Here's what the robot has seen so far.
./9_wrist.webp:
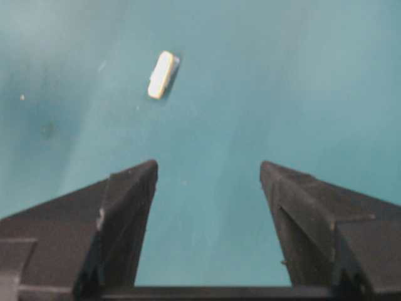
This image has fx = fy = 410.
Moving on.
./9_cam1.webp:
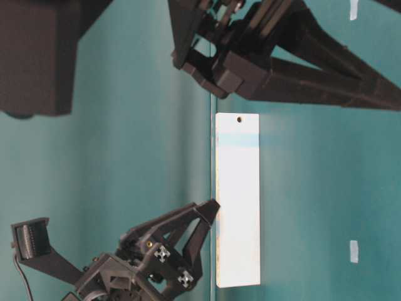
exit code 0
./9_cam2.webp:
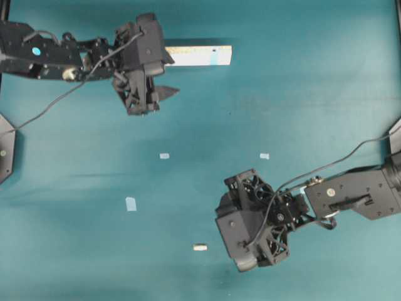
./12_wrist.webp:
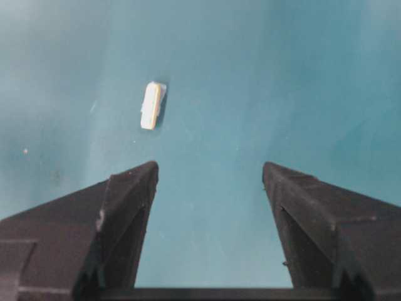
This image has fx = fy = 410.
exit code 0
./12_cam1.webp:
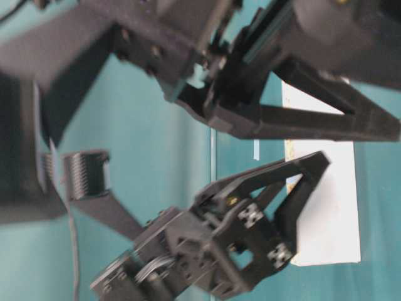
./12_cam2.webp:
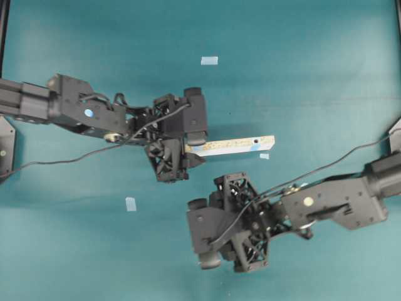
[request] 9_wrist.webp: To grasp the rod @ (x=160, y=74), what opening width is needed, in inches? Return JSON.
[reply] {"answer_in": 0.5}
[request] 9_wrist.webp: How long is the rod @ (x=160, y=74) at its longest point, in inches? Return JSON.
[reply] {"answer_in": 1.0}
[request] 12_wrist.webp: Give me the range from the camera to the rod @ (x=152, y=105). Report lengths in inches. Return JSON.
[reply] {"answer_in": 8.2}
